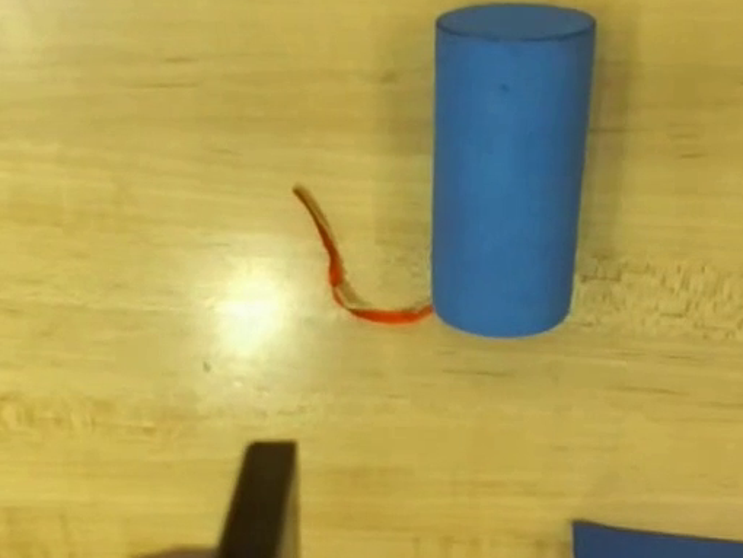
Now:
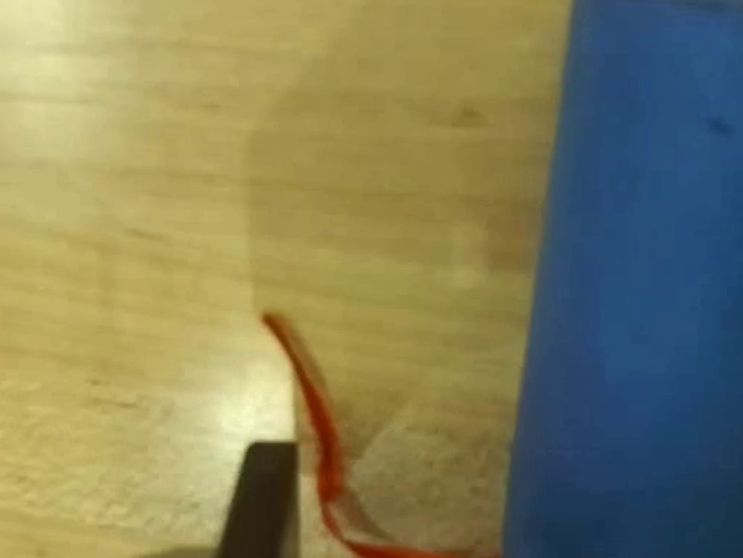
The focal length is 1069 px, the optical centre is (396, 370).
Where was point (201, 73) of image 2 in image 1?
[252, 66]
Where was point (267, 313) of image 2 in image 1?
[295, 188]
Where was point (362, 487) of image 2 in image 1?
[352, 278]
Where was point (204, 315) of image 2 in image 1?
[261, 191]
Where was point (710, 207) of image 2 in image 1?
[493, 121]
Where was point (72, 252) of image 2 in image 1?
[189, 164]
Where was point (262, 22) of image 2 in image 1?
[282, 38]
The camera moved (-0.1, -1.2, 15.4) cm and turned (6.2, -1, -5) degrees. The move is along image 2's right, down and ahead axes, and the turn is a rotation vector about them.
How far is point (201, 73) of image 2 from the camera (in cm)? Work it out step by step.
Match in image 1: (252, 66)
Lens distortion: small
Corrected for the turn = (252, 66) rotated by (-6.2, 1, 5) degrees = (296, 178)
Disparity in y = 178 - 73 = 105 px
Pixels from centre = 178 - 370 = -192 px
Depth = (focal length * move down - pixels from centre * move ahead) / disparity = (1069 * (-1.2) - (-192) * 15.4) / 105 = (-1282.8 - (-2956.8)) / 105 = 1674 / 105 = 15.9 cm
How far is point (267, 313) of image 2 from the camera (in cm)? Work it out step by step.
Match in image 1: (295, 188)
Lens distortion: small
Corrected for the turn = (295, 188) rotated by (-6.2, 1, 5) degrees = (326, 298)
Disparity in x = 326 - 267 = 59 px
Pixels from centre = 326 - 396 = -70 px
Depth = (focal length * move right - pixels from centre * move ahead) / disparity = (1069 * (-0.1) - (-70) * 15.4) / 59 = (-106.9 - (-1078)) / 59 = 971.1 / 59 = 16.5 cm
